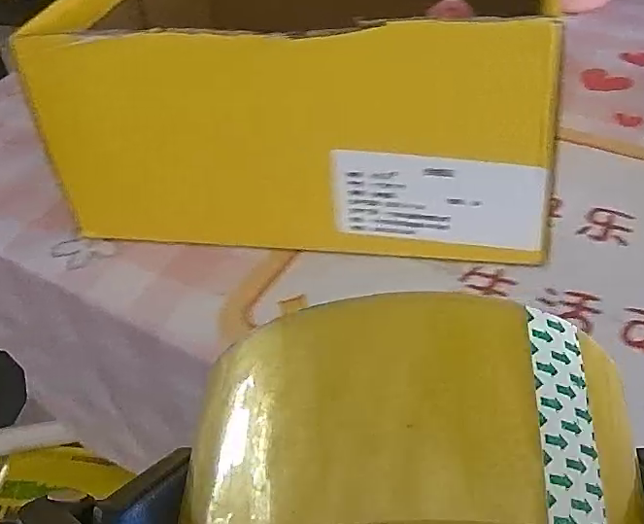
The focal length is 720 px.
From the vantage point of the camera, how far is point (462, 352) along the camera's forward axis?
0.10m

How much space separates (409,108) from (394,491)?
20.4 centimetres

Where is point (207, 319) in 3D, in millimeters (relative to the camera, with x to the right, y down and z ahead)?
(-50, 24, 312)

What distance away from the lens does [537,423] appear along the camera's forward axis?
95 millimetres

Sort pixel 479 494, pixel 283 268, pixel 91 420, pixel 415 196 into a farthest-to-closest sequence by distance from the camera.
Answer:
1. pixel 91 420
2. pixel 283 268
3. pixel 415 196
4. pixel 479 494

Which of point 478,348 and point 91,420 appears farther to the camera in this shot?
point 91,420

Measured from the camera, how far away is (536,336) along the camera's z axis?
0.10 meters

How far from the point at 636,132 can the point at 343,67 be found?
0.20m

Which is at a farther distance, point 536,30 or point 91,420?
point 91,420

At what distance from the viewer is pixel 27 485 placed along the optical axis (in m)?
1.09

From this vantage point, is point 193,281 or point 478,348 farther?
point 193,281

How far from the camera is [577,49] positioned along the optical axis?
465 millimetres

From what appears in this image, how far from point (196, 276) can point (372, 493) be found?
0.25 metres

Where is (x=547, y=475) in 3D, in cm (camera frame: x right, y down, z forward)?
(3.0, 2.8, 9.0)

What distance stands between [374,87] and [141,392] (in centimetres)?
19.5

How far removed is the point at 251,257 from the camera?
1.107 ft

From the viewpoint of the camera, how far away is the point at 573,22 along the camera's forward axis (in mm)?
501

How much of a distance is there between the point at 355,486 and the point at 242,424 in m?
0.02

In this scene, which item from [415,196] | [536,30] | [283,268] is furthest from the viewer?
[283,268]

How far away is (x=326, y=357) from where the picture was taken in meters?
0.10

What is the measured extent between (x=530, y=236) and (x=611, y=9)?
322 mm

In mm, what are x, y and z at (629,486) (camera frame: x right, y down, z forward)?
(45, 33, 96)

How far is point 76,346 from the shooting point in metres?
0.38
